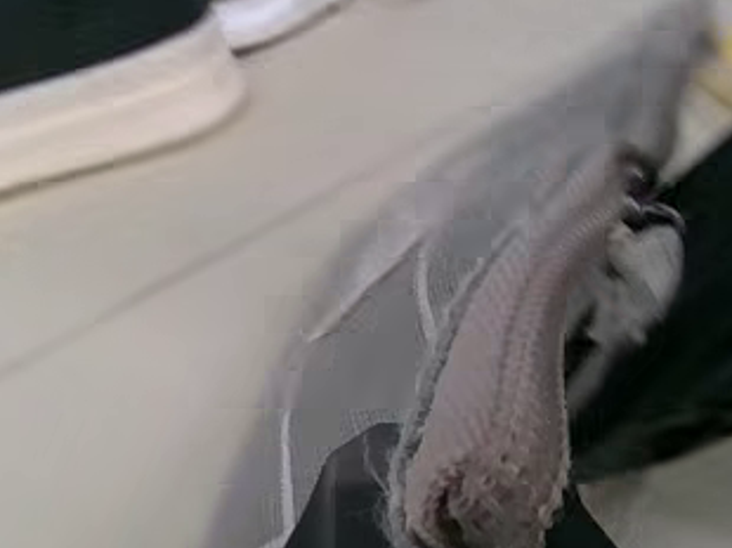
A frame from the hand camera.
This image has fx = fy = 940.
What's the camera's distance to the spot at [492, 542]? In millimetres, please. Answer: 62 millimetres from the camera.
Depth to the spot at [645, 353], please. In millimetres, please. Answer: 119 millimetres from the camera.
Which is at less depth: the spot at [225, 261] or the spot at [183, 173]? Answer: The spot at [225, 261], by the look of it.
For the spot at [440, 379] and the spot at [27, 223], whose distance to the camera is larger? Answer: It's the spot at [27, 223].
What's the distance from my viewpoint to the spot at [60, 379]? In millimetres, please. Answer: About 249 millimetres.
need distance the spot at [27, 223] to the spot at [645, 353]
In millimetres, please. Answer: Around 275 millimetres.
Tell me how far it is between the spot at [440, 379] and the spot at [492, 542]. In millimetres, please. Answer: My estimate is 17 millimetres.
